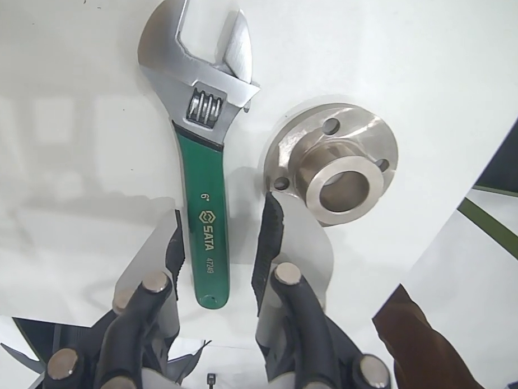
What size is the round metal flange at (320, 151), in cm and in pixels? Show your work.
Physical size: about 4.7 cm
Endpoints: (282, 127), (383, 192)
Apparent size = sqrt((383 - 282)^2 + (192 - 127)^2) = 120 px
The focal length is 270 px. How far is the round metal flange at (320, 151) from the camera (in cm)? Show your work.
Distance = focal length * physical size / apparent size = 270 * 4.7 / 120 = 10.6 cm
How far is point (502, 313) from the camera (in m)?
1.183
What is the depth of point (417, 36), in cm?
9.0
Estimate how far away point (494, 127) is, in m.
0.107
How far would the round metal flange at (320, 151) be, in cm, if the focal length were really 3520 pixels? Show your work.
Distance = focal length * physical size / apparent size = 3520 * 4.7 / 120 = 137.9 cm
